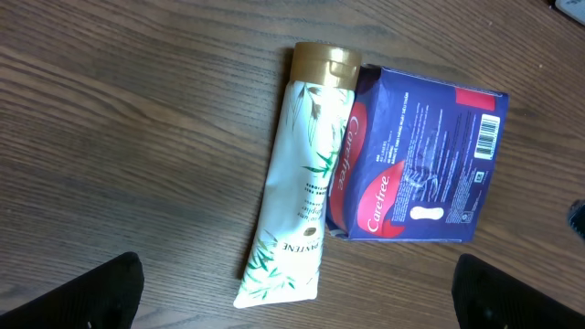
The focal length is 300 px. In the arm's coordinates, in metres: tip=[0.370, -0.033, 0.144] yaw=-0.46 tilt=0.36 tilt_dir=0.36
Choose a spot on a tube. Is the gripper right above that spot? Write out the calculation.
Tube: pixel (281, 274)
Spot straight below the gripper: (245, 172)
Offset right in the image ~ 0.023 m
Offset up in the image ~ -0.074 m
Image right, in the arm's axes = (cos(yaw), sin(yaw)) = (cos(-0.46), sin(-0.46)) = (0.896, -0.444)
Image up, in the arm's axes = (-sin(yaw), cos(yaw)) = (0.444, 0.896)
Move = offset right * image right + offset up * image up = 0.023 * (0.896, -0.444) + (-0.074) * (0.444, 0.896) = (-0.012, -0.077) m
Goal = tip + move = (0.370, -0.033) + (-0.012, -0.077) = (0.358, -0.110) m
Distance to move = sqrt((-0.012)**2 + (-0.077)**2) = 0.078 m
Lined up (within 0.02 m)? 0.078 >= 0.02, so no
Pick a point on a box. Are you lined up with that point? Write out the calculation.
Box: pixel (409, 186)
Spot straight below the gripper: (245, 172)
Offset right in the image ~ 0.109 m
Offset up in the image ~ -0.002 m
Image right, in the arm's axes = (cos(yaw), sin(yaw)) = (cos(-0.46), sin(-0.46)) = (0.896, -0.444)
Image up, in the arm's axes = (-sin(yaw), cos(yaw)) = (0.444, 0.896)
Move = offset right * image right + offset up * image up = 0.109 * (0.896, -0.444) + (-0.002) * (0.444, 0.896) = (0.097, -0.050) m
Goal = tip + move = (0.370, -0.033) + (0.097, -0.050) = (0.467, -0.083) m
Distance to move = sqrt(0.097**2 + (-0.050)**2) = 0.109 m
Lined up (within 0.02 m)? 0.109 >= 0.02, so no
